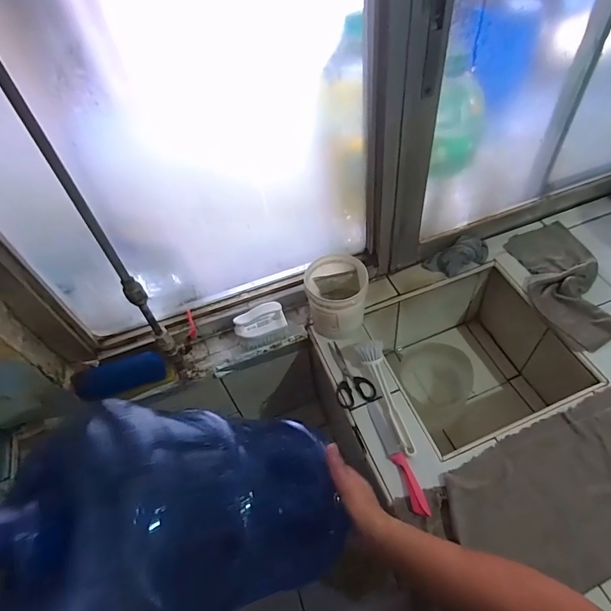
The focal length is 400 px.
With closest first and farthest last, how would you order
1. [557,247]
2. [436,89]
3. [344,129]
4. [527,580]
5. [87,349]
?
[527,580] → [436,89] → [344,129] → [87,349] → [557,247]

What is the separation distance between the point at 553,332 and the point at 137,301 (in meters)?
0.74

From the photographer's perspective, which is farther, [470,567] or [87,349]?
[87,349]

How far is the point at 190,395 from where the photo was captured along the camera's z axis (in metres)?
0.89

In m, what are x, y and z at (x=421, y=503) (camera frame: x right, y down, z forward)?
(0.172, 0.294, 0.569)

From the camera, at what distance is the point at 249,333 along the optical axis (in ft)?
2.56

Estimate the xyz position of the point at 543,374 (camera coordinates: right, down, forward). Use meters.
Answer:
(0.513, 0.150, 0.824)

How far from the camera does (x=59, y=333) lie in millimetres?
701

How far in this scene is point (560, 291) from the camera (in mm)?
785

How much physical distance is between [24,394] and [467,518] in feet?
2.47

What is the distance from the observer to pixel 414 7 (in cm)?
51.5

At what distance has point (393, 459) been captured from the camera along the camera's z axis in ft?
2.05

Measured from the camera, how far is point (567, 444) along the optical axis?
607 mm

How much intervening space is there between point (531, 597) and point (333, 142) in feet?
2.21

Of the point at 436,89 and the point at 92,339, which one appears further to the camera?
the point at 92,339

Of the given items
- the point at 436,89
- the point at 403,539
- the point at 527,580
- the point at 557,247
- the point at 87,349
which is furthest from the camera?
the point at 557,247

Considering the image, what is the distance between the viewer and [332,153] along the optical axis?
0.71 meters

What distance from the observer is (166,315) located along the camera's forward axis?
2.577 feet

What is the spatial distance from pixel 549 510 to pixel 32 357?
0.81 metres

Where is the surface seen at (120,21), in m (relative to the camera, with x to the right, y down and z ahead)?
(-0.881, -1.351, 2.087)

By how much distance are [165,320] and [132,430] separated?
403 mm

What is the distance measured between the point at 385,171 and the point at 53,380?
0.65 m

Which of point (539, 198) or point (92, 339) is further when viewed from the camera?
point (539, 198)
